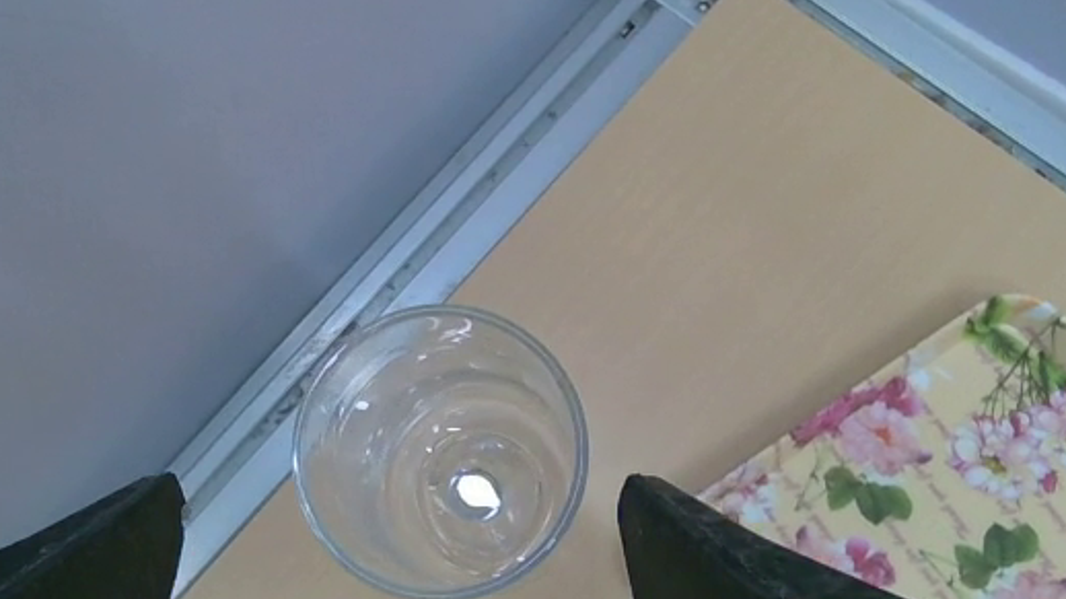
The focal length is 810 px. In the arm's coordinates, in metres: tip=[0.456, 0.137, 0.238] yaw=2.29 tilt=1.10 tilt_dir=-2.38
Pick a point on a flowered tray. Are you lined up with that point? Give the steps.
Flowered tray: at (935, 484)
Going straight down, the gripper lands at: (462, 540)
Offset right in the picture ≈ 0.202 m
Offset up in the picture ≈ 0.021 m
Picture right, in the arm's axes = (cos(yaw), sin(yaw)) = (cos(2.29), sin(2.29)) = (-0.659, 0.752)
Picture up, in the arm's axes = (-sin(yaw), cos(yaw)) = (-0.752, -0.659)
Move = offset right × picture right + offset up × picture up = 0.202 × (-0.659, 0.752) + 0.021 × (-0.752, -0.659) = (-0.149, 0.138) m
Target = tip + move = (0.456, 0.137) + (-0.149, 0.138) = (0.307, 0.275) m
Length of the move = √((-0.149)² + 0.138²) = 0.203 m
Lined up (within 0.02 m)? 0.203 ≥ 0.02, so no
